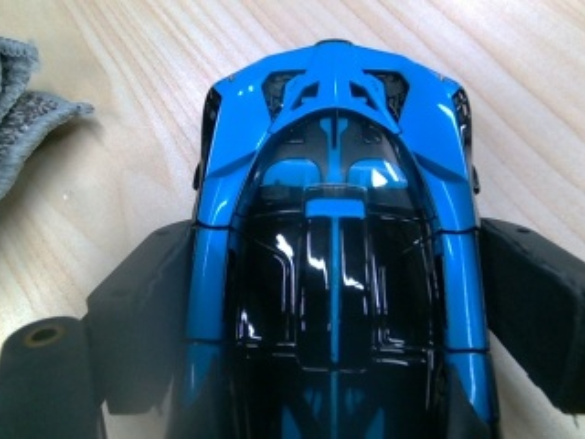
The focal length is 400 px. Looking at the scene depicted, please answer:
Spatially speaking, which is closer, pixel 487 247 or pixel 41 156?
pixel 487 247

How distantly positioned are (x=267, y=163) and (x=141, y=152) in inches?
2.36

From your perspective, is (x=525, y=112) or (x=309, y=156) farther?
(x=525, y=112)

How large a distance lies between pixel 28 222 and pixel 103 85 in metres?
0.05

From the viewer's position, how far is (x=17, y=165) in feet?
0.37

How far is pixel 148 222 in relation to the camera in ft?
0.38

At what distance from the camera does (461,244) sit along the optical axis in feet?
0.25

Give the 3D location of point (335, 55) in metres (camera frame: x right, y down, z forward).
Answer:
(0.011, -0.040, 0.096)

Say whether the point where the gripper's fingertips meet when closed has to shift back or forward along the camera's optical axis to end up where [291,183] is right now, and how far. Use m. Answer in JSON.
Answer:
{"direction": "back", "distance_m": 0.030}

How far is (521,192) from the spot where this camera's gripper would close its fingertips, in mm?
57

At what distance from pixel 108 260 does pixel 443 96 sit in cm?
9.8

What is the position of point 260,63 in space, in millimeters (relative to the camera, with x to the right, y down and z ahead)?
(-8, -38, 97)

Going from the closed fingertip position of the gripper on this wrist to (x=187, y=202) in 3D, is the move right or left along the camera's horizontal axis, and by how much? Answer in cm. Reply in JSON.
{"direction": "left", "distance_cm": 4.2}

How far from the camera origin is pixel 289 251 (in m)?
0.08

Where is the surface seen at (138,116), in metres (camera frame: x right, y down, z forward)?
(-0.051, -0.034, 0.131)

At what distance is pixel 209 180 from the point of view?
84 millimetres

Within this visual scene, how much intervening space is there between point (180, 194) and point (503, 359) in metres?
0.10

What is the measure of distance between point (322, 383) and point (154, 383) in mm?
29

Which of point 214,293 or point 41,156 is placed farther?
point 41,156

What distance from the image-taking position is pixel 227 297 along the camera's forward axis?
77 mm

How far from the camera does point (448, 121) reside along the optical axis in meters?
0.09

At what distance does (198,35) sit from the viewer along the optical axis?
0.14 metres

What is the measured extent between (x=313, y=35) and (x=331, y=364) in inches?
4.46

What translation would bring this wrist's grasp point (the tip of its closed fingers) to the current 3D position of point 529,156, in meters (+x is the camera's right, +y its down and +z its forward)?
(0.059, -0.025, 0.004)

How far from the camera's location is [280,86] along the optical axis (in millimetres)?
93
